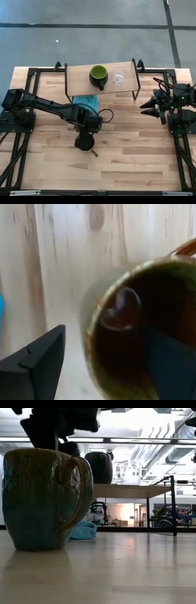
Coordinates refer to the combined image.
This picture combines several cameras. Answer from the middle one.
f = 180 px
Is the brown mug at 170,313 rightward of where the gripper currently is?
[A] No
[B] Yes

[B] Yes

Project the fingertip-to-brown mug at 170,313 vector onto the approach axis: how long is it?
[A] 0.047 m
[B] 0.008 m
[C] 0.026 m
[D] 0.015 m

[A] 0.047 m

